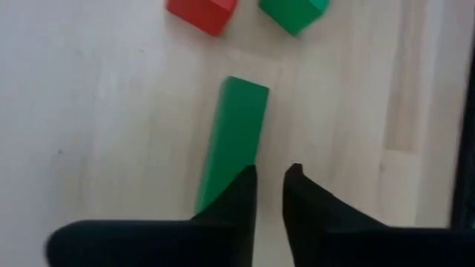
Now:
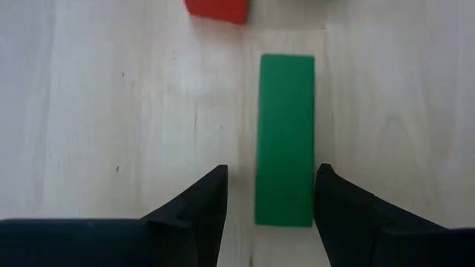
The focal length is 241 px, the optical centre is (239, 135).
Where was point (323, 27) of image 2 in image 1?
[280, 60]
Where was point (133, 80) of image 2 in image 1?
[92, 61]
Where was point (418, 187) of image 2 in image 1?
hidden
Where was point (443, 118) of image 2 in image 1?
[341, 151]
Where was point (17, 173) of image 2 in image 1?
out of view
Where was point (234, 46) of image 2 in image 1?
[203, 54]
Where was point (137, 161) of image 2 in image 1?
[86, 146]
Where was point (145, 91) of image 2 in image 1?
[105, 76]
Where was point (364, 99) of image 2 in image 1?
[295, 127]
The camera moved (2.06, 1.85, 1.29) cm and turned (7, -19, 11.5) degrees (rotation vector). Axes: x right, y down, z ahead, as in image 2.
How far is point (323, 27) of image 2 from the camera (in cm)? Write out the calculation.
Match in image 1: (280, 60)
Lens distortion: small
Without the rotation = (280, 60) rotated by (-7, 19, -11.5) degrees = (352, 70)
Parallax in y = 70 - 27 = 43 px
Pixels from centre = 70 - 135 = -65 px
Depth = (focal length × move down - pixels from centre × move ahead) / parallax = (241 × 1.85 - (-65) × 1.29) / 43 = (445.85 - (-83.85)) / 43 = 529.7 / 43 = 12.3 cm
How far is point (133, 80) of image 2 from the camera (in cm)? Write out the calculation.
Match in image 1: (92, 61)
Lens distortion: small
Without the rotation = (92, 61) rotated by (-7, 19, -11.5) degrees = (181, 118)
Parallax in x = 181 - 133 = 48 px
Pixels from centre = 181 - 239 = -58 px
Depth = (focal length × move right - pixels from centre × move ahead) / parallax = (241 × 2.06 - (-58) × 1.29) / 48 = (496.46 - (-74.82)) / 48 = 571.28 / 48 = 11.9 cm
